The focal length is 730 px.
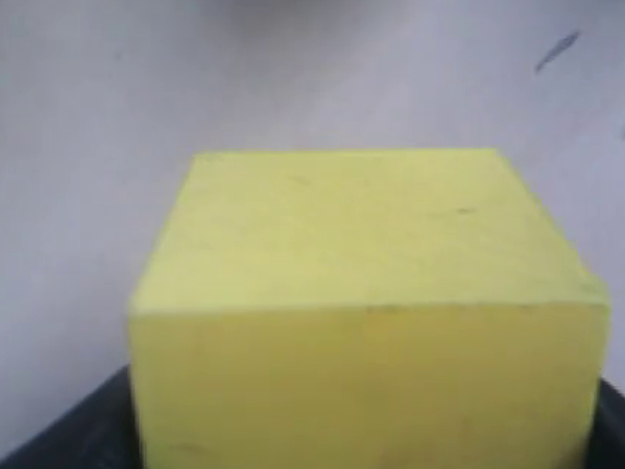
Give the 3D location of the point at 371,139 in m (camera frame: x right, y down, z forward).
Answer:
(0.015, -0.025, 0.189)

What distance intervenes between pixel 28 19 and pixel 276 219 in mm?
96

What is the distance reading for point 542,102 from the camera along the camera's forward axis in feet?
0.628

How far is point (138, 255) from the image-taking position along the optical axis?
0.192 metres

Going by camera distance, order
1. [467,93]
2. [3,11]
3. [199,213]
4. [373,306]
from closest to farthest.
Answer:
1. [373,306]
2. [199,213]
3. [3,11]
4. [467,93]

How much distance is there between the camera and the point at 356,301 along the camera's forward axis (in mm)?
82

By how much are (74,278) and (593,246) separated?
145mm

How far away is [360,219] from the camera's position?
10.2 centimetres

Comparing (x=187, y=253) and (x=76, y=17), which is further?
(x=76, y=17)

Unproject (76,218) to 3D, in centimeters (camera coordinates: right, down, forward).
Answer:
(-5.8, -0.4, 18.6)

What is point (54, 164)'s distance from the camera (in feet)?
0.589

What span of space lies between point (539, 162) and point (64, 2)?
12.6 cm

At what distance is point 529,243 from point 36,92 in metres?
0.124

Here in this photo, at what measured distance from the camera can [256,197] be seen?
0.111 meters

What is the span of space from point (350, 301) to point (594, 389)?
0.108 ft

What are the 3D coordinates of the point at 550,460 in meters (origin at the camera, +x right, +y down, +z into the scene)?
(0.030, 0.029, 0.092)

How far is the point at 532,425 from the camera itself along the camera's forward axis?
3.50 inches

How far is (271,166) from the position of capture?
0.124m

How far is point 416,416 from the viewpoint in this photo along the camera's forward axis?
0.088m

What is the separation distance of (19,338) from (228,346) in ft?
0.432

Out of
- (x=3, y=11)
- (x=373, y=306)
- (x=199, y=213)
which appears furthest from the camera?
(x=3, y=11)

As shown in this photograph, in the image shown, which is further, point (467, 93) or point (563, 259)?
point (467, 93)
